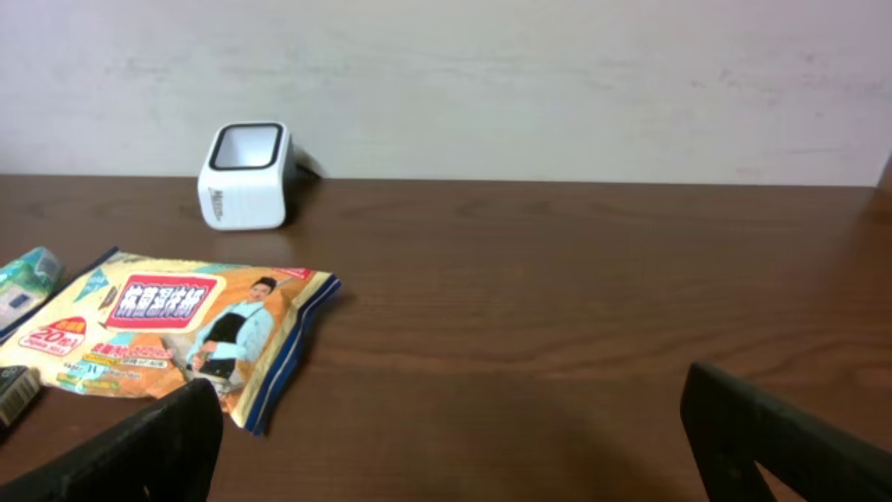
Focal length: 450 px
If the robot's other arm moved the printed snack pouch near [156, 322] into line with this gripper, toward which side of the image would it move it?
right
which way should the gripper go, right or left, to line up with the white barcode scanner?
left
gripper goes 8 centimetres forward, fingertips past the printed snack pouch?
No.
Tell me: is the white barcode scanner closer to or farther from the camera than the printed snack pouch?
farther
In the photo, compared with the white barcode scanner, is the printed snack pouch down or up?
down
